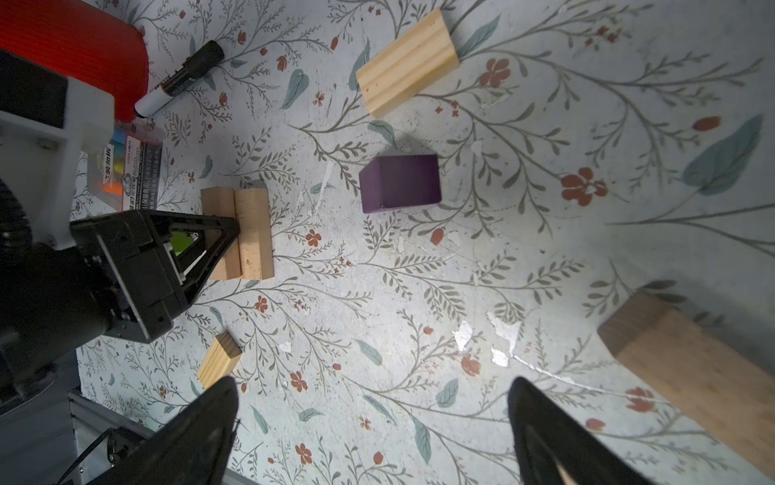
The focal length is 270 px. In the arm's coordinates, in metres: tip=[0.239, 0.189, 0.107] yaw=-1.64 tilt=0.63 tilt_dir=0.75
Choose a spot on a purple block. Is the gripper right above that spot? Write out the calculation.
Purple block: pixel (399, 180)
Where the gripper would land: (439, 311)
Offset right in the picture ~ -0.019 m
Offset up in the picture ~ 0.079 m
Picture right, in the arm's axes = (cos(yaw), sin(yaw)) = (cos(-1.64), sin(-1.64)) = (-0.069, -0.998)
Picture up, in the arm's axes = (-sin(yaw), cos(yaw)) = (0.998, -0.069)
Move = offset right * picture right + offset up * picture up = -0.019 * (-0.069, -0.998) + 0.079 * (0.998, -0.069) = (0.080, 0.014) m
New position = tip + move = (0.239, 0.189) + (0.080, 0.014) = (0.319, 0.203) m
Distance to move = sqrt(0.080**2 + 0.014**2) = 0.081 m
Lined up (within 0.02 m)? 0.081 >= 0.02, so no
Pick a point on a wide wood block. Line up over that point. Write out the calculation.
Wide wood block: pixel (415, 61)
Where the gripper would land: (439, 311)
Offset right in the picture ~ -0.011 m
Offset up in the picture ~ 0.145 m
Picture right, in the arm's axes = (cos(yaw), sin(yaw)) = (cos(-1.64), sin(-1.64)) = (-0.069, -0.998)
Picture up, in the arm's axes = (-sin(yaw), cos(yaw)) = (0.998, -0.069)
Move = offset right * picture right + offset up * picture up = -0.011 * (-0.069, -0.998) + 0.145 * (0.998, -0.069) = (0.145, 0.001) m
New position = tip + move = (0.239, 0.189) + (0.145, 0.001) = (0.384, 0.190) m
Distance to move = sqrt(0.145**2 + 0.001**2) = 0.145 m
Already lined up (within 0.02 m)? 0.145 >= 0.02, so no
